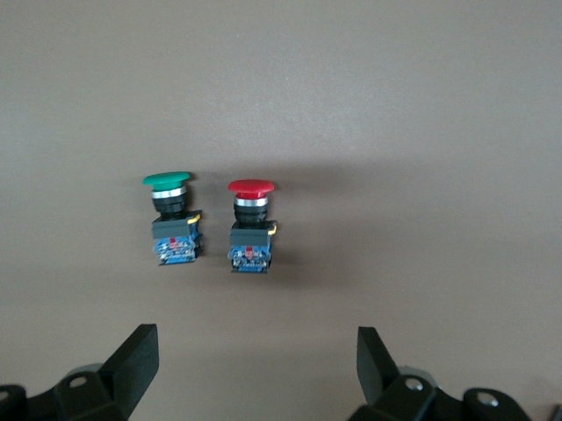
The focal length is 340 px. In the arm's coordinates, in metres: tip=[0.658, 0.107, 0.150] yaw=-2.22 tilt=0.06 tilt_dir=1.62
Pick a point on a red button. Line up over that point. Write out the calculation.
Red button: at (248, 189)
Going straight down, the gripper lands at: (278, 249)
Offset right in the picture ≈ -0.020 m
Offset up in the picture ≈ 0.060 m
Picture right, in the arm's axes = (cos(yaw), sin(yaw)) = (cos(-2.22), sin(-2.22)) = (-0.605, -0.797)
Picture up, in the arm's axes = (-sin(yaw), cos(yaw)) = (0.797, -0.605)
Move = offset right × picture right + offset up × picture up = -0.020 × (-0.605, -0.797) + 0.060 × (0.797, -0.605) = (0.060, -0.020) m
New position = tip + move = (0.658, 0.107) + (0.060, -0.020) = (0.718, 0.087) m
Length of the move = √(0.060² + (-0.020)²) = 0.063 m
Lined up before moving (within 0.02 m)? 0.063 ≥ 0.02, so no
